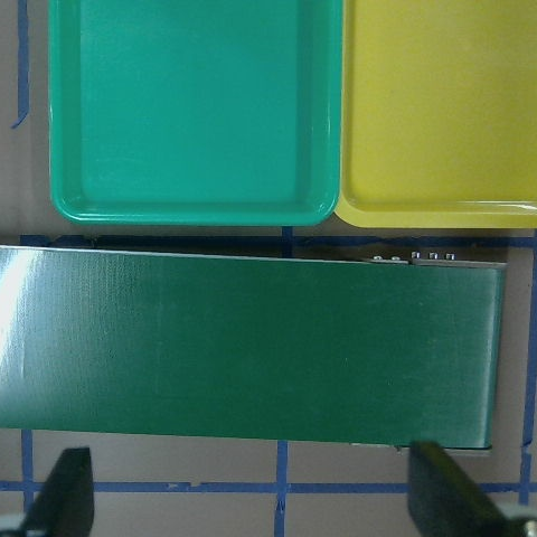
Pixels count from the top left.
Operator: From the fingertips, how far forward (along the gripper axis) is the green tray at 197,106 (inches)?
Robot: 13.0 inches ahead.
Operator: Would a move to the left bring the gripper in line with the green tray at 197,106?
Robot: Yes
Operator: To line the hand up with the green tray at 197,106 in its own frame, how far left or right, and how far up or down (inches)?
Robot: It's 0.9 inches left and 6.6 inches up in the gripper's frame.
